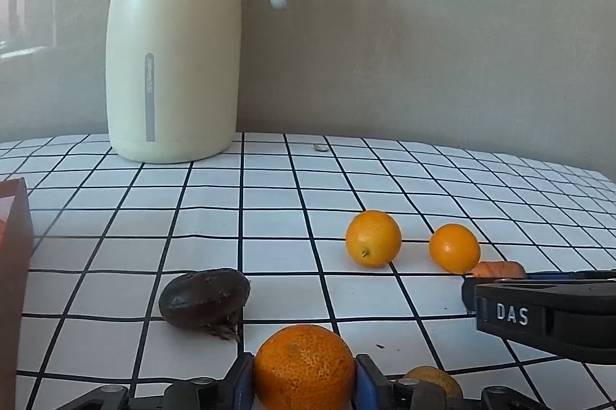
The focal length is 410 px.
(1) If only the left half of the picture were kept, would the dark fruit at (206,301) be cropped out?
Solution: no
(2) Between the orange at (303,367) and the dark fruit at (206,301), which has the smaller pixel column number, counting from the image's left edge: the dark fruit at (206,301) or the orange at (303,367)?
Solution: the dark fruit
